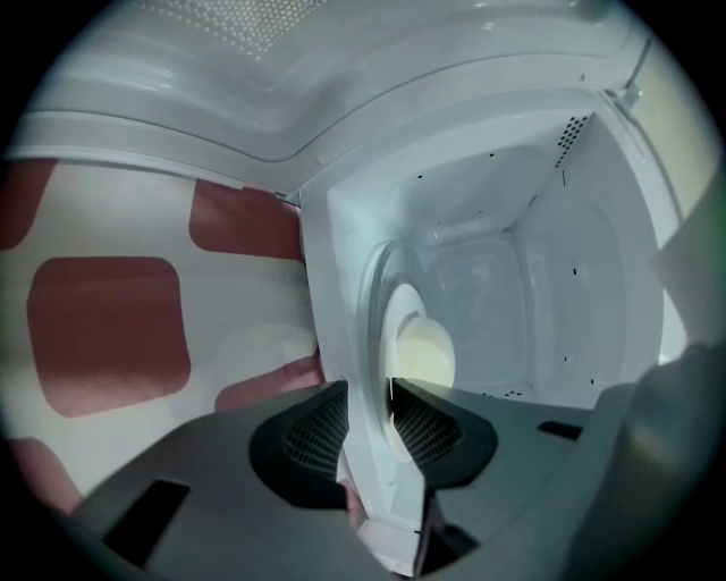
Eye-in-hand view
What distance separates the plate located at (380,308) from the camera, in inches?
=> 4.8 inches
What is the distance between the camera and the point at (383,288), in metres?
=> 0.133 metres
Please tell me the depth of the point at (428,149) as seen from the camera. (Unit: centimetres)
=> 7.4 centimetres
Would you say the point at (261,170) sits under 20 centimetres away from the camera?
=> Yes
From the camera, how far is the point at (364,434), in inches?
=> 3.7 inches
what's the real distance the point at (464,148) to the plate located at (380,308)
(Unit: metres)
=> 0.115 metres
